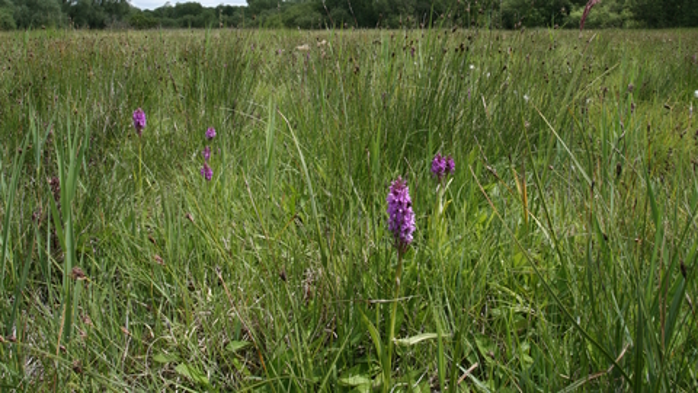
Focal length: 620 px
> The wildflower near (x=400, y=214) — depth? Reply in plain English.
768 millimetres from the camera.
